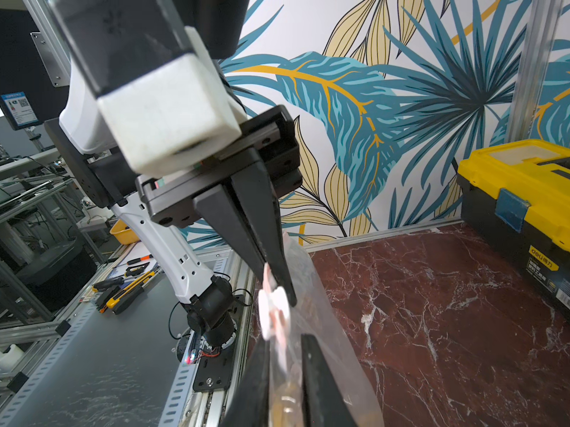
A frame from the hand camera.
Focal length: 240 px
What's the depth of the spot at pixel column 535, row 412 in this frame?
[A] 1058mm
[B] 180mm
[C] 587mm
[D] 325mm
[D]
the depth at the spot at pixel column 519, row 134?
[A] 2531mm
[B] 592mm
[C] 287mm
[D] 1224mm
[B]
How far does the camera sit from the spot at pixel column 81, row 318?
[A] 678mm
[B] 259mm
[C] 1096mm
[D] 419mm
[A]
